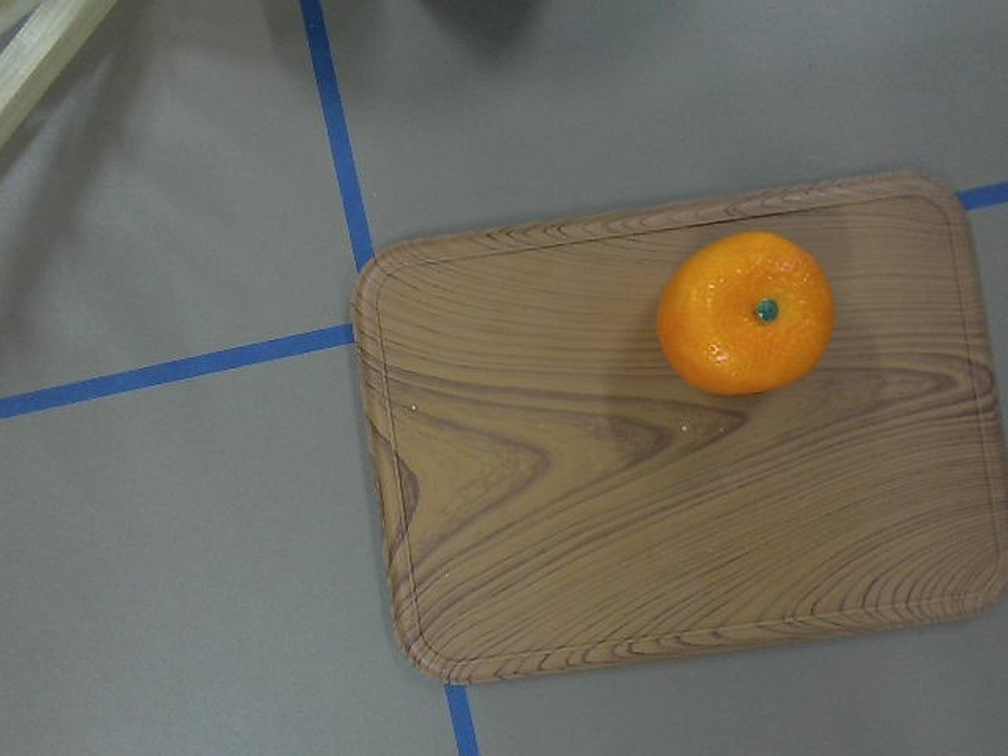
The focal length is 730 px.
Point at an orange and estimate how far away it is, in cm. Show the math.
Location: (745, 314)
Endpoints: (657, 313), (833, 313)
Size in the image = 833 − 657 = 176 px
Physical size ≈ 7.3 cm
Depth = focal length × physical size / size in the image = 730 × 7.3 / 176 = 30.3 cm
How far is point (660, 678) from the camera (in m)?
0.358
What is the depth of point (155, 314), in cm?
37.1
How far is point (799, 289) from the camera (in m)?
0.304
